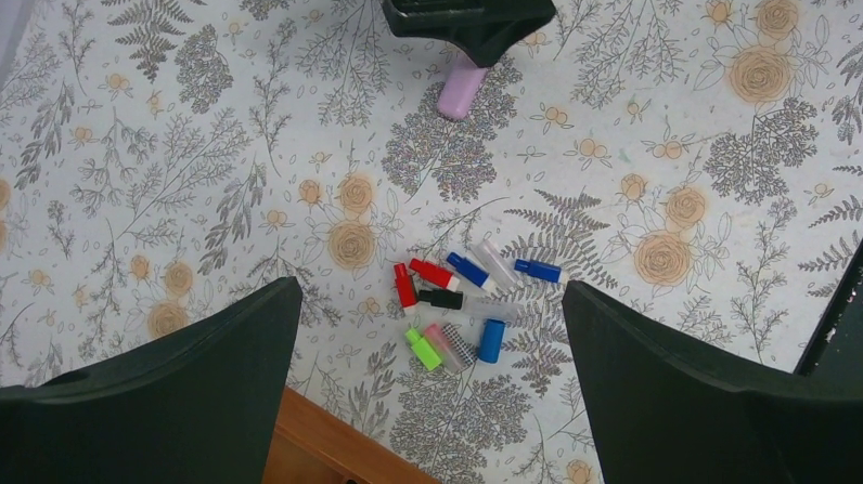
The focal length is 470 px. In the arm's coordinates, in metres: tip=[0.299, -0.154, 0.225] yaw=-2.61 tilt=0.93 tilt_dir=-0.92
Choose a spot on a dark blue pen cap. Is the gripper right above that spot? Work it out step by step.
Dark blue pen cap: pixel (490, 343)
Spot straight below the gripper: (479, 265)
Gap right in the image ≈ 0.009 m
Gap up in the image ≈ -0.058 m
Image right, in the arm's axes = (cos(yaw), sin(yaw)) = (cos(-2.61), sin(-2.61)) = (-0.862, -0.507)
Image up, in the arm's axes = (-sin(yaw), cos(yaw)) = (0.507, -0.862)
Move = gap right * image right + gap up * image up = 0.009 * (-0.862, -0.507) + (-0.058) * (0.507, -0.862) = (-0.037, 0.045) m
Goal = tip + move = (0.299, -0.154) + (-0.037, 0.045) = (0.262, -0.109) m
Length of the move = sqrt((-0.037)^2 + 0.045^2) = 0.058 m
Lined up (within 0.02 m)? 0.058 >= 0.02, so no
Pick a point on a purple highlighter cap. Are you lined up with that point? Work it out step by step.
Purple highlighter cap: pixel (465, 78)
Spot straight below the gripper: (479, 265)
Gap right in the image ≈ -0.009 m
Gap up in the image ≈ 0.139 m
Image right, in the arm's axes = (cos(yaw), sin(yaw)) = (cos(-2.61), sin(-2.61)) = (-0.862, -0.507)
Image up, in the arm's axes = (-sin(yaw), cos(yaw)) = (0.507, -0.862)
Move = gap right * image right + gap up * image up = -0.009 * (-0.862, -0.507) + 0.139 * (0.507, -0.862) = (0.078, -0.115) m
Goal = tip + move = (0.299, -0.154) + (0.078, -0.115) = (0.377, -0.269) m
Length of the move = sqrt(0.078^2 + (-0.115)^2) = 0.139 m
Lined up (within 0.02 m)? 0.139 >= 0.02, so no
